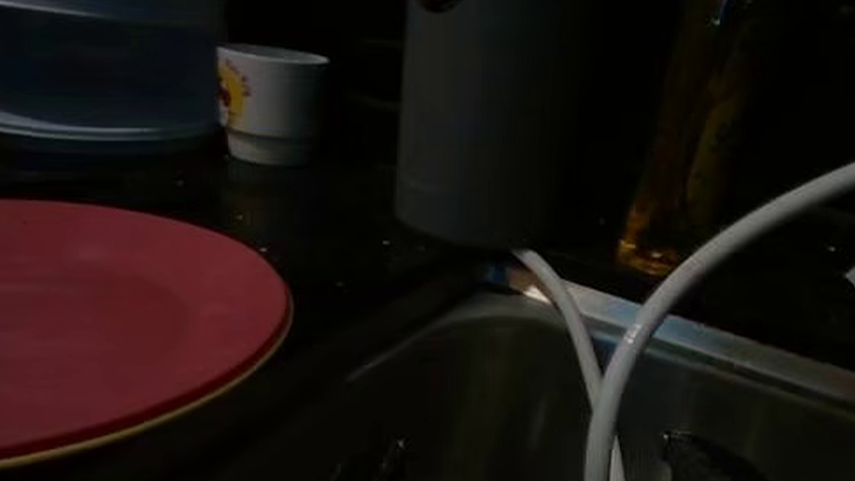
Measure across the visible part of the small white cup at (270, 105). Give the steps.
Actual size: about 7.7 cm
Edge pixels: (219, 99), (320, 112)
Size in pixels = sqrt((320 - 219)^2 + (112 - 99)^2) = 102 px
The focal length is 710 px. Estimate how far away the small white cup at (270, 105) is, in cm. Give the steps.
Depth = focal length * actual size / size in pixels = 710 * 7.7 / 102 = 53.6 cm
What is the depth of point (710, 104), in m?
0.427
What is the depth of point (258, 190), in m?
0.512
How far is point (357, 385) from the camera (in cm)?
37.0
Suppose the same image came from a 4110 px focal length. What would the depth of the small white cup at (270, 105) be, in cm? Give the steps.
Depth = focal length * actual size / size in pixels = 4110 * 7.7 / 102 = 310.3 cm
